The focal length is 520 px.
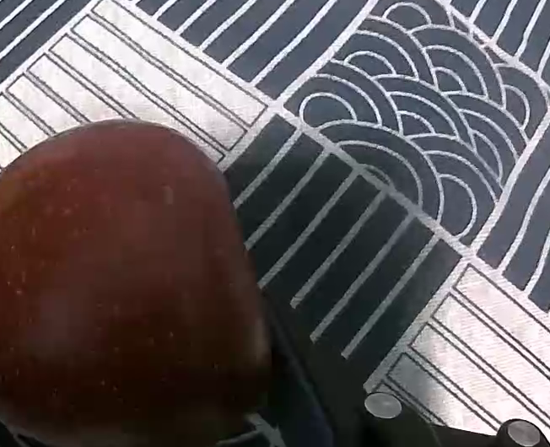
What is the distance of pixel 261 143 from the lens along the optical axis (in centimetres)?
15.4

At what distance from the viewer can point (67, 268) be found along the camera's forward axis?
0.075m

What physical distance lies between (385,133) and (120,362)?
4.31 inches

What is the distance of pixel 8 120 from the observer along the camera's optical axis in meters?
0.148

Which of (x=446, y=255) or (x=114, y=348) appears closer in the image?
(x=114, y=348)

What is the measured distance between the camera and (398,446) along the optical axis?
74 millimetres

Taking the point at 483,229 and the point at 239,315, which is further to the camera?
the point at 483,229

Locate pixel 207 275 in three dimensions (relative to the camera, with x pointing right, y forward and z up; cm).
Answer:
(-1.1, 8.5, -0.8)

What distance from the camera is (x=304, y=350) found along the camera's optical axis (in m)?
0.095

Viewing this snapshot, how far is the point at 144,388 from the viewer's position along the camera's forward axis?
82 millimetres

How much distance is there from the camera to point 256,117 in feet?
0.513

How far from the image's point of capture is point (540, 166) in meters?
0.157

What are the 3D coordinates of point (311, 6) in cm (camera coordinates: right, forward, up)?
(1.6, 16.7, 7.2)

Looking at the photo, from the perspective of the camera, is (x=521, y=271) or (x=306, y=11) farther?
(x=306, y=11)

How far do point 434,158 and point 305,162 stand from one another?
4.1 cm

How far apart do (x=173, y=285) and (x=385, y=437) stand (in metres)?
0.042

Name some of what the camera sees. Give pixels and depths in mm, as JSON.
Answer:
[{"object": "red apple", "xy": [106, 287], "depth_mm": 76}]
